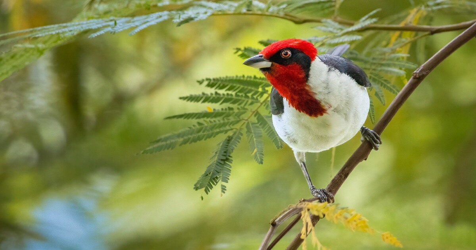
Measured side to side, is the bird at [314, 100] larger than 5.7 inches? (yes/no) No.
